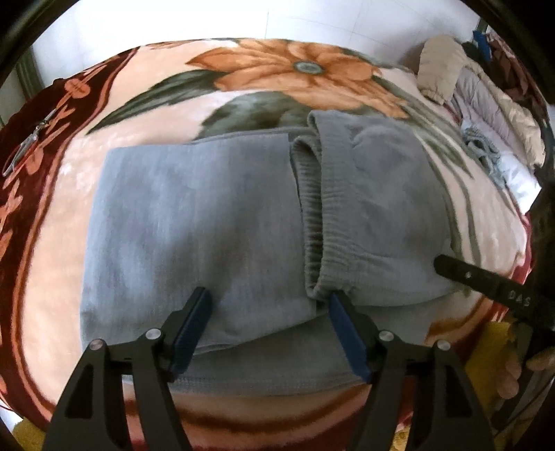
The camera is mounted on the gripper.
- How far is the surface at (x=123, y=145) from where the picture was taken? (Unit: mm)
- It's 175 mm away.
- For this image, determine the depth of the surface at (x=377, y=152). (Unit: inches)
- About 5.3 in.
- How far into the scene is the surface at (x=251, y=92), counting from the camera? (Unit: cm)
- Its depth is about 24.6 cm.
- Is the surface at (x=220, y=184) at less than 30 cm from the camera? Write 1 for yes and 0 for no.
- 1
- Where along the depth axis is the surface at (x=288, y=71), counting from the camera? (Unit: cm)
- 33.6 cm, roughly.
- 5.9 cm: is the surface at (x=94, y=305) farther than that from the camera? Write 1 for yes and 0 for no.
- 1
